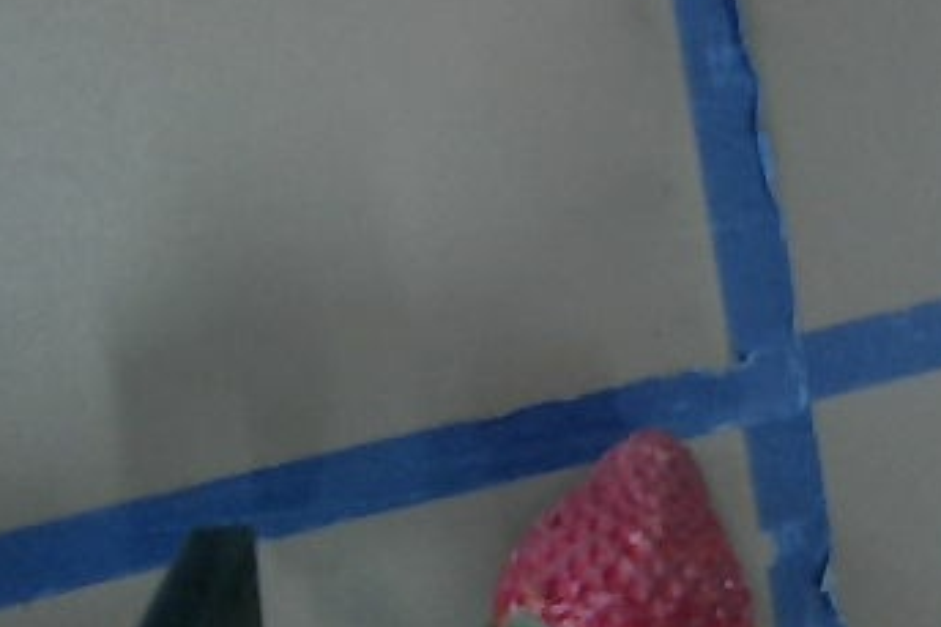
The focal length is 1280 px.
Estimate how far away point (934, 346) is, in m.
0.174
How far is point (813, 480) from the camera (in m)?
0.175
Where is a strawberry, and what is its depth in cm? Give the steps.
Location: (622, 606)
Edges: (519, 543), (751, 618)
Size in the image = sqrt((751 - 519)**2 + (618 - 543)**2) = 244 px
True size ~ 2.9 cm
Depth = focal length * true size / size in the image = 1280 * 2.9 / 244 = 15.2 cm
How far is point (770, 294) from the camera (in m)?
0.169
